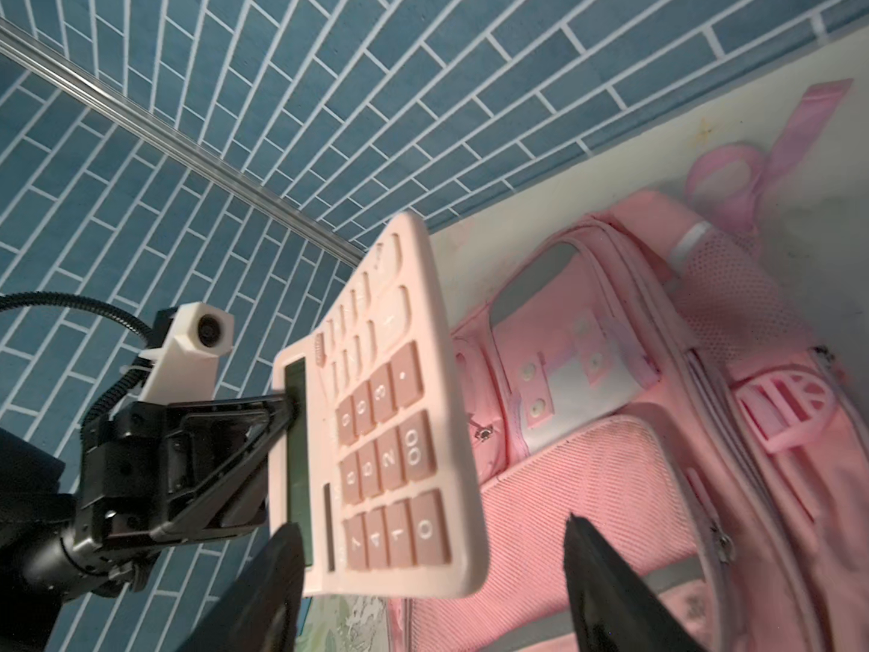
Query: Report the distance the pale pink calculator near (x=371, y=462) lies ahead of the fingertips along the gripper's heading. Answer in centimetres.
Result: 4.6
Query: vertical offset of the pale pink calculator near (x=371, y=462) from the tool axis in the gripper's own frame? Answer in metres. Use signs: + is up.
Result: -0.025
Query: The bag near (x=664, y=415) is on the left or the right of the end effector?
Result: right
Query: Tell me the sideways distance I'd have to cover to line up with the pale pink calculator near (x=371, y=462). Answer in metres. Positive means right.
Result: -0.019
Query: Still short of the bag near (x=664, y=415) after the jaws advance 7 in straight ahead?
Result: No
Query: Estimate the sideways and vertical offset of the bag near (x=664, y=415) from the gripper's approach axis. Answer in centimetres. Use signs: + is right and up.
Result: (14.4, -7.6)
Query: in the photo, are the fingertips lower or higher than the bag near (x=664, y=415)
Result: Lower
